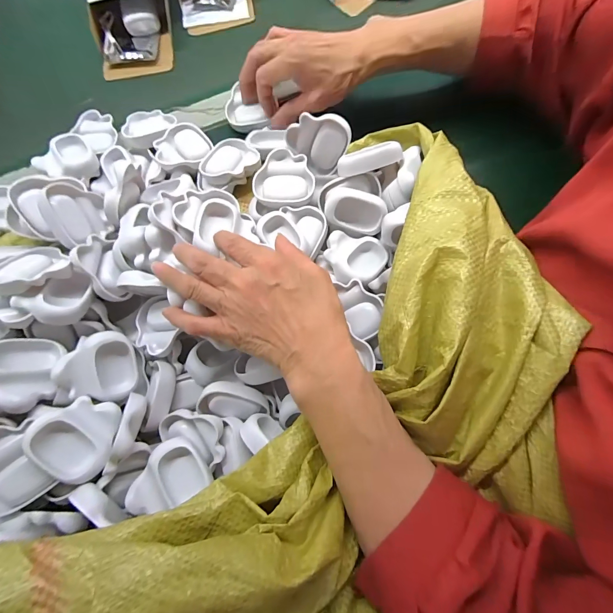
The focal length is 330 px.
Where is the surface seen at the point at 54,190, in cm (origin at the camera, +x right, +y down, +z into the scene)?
(-22.9, -10.6, 29.9)

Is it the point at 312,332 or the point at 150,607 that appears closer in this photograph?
the point at 150,607

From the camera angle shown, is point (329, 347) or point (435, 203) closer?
point (329, 347)

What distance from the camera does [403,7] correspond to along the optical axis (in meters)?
0.440

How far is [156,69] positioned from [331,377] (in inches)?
18.60

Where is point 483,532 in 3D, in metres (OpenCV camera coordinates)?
(0.106, 0.136, 0.197)

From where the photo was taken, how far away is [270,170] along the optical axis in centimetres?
35.2

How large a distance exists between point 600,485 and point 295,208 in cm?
30.8

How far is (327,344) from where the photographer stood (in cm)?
23.4

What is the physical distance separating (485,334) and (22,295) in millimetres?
377

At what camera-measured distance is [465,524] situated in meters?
0.197

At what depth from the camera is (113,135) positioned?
40.1 centimetres

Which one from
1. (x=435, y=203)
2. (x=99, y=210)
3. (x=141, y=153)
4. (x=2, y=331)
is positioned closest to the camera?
(x=435, y=203)

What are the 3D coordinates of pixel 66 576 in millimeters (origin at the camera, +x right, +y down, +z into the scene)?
(-111, 125, 152)

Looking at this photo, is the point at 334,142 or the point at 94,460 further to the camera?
the point at 334,142

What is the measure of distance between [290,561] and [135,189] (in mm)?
365

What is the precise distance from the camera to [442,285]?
0.234 m

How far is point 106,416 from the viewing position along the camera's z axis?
10.88 inches

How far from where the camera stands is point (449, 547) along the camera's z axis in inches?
7.64

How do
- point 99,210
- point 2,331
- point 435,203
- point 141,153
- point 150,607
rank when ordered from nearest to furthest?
point 150,607
point 435,203
point 2,331
point 99,210
point 141,153

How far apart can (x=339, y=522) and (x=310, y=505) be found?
30 millimetres

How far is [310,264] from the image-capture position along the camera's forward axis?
27.2 centimetres

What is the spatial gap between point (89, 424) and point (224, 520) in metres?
0.140
